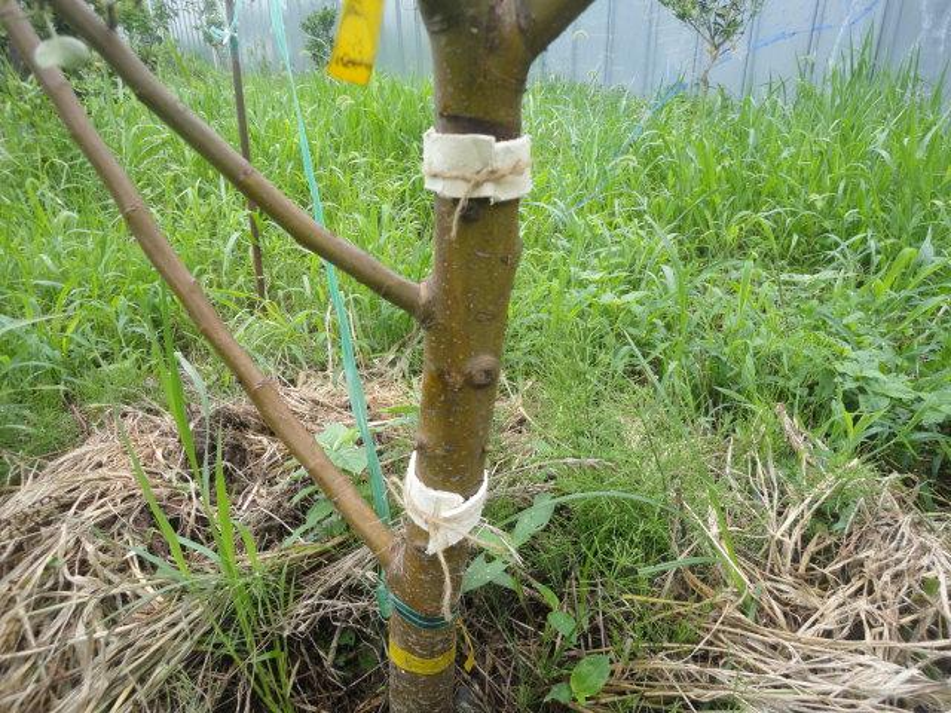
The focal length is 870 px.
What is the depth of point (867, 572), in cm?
91.0
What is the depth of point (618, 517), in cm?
91.8
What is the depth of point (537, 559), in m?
0.917
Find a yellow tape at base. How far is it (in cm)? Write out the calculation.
Location: (421, 661)
Endpoints: (390, 657), (452, 663)
Apparent span = sqrt((452 - 390)^2 + (663 - 657)^2) = 62 px
Real span: about 5.3 cm
Depth = focal length * real span / apparent span = 870 * 5.3 / 62 = 74.4 cm
